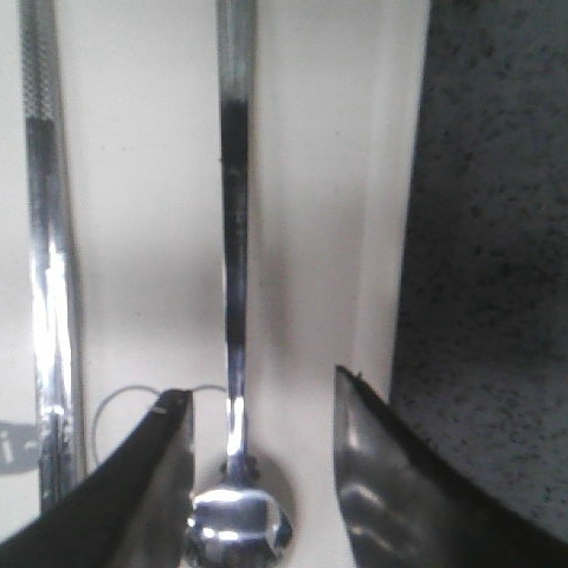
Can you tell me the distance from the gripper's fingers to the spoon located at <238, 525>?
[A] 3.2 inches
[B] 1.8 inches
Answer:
A
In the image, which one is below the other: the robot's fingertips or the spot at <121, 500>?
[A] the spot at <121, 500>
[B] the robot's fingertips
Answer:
A
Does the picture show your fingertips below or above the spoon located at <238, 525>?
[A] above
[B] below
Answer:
A
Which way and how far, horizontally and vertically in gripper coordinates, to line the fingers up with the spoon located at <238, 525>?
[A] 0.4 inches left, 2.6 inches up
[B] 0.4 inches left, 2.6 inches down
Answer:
B
